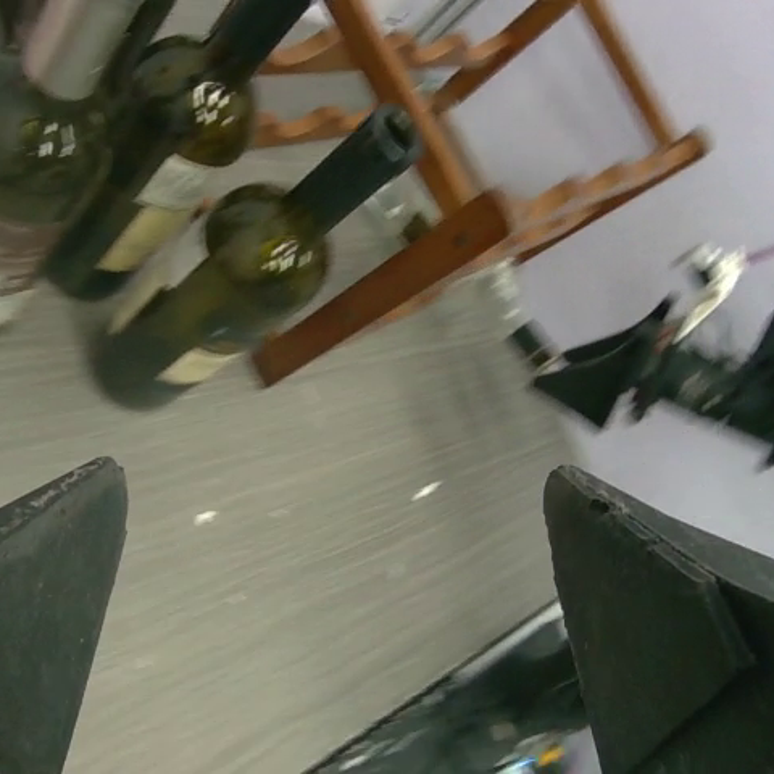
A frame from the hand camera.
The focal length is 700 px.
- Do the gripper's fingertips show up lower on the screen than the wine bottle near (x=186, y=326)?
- Yes.
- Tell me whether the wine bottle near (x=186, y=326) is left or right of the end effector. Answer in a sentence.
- Relative to my fingers, the wine bottle near (x=186, y=326) is on my left.
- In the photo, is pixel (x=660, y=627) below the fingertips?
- Yes.
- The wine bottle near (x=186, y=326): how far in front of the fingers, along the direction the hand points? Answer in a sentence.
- The remaining forward travel before the fingers are even with the wine bottle near (x=186, y=326) is 20.4 cm.
